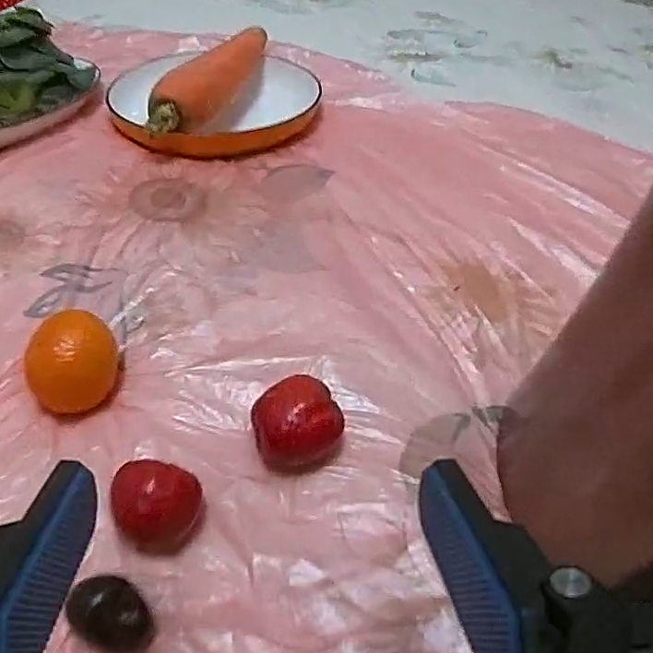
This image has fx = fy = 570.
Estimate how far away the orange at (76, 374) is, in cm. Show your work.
Real span ≈ 4.6 cm
Endpoints: (51, 314), (92, 413)
Span in pixels = √((92 - 51)² + (413 - 314)²) = 107 px
Depth = focal length × real span / span in pixels = 570 × 4.6 / 107 = 24.5 cm
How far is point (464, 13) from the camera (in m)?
0.701
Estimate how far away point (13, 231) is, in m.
0.309
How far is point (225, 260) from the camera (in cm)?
29.8
